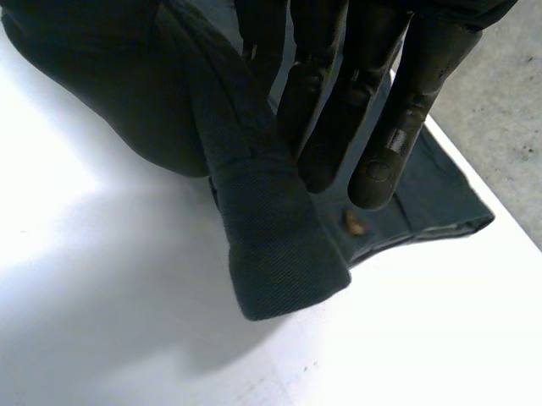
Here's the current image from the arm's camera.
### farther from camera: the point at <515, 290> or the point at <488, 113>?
the point at <488, 113>

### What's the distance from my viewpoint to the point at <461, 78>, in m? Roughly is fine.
0.55 metres

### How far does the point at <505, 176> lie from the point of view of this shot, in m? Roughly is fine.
0.53 metres

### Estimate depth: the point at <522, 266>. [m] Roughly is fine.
0.42 metres

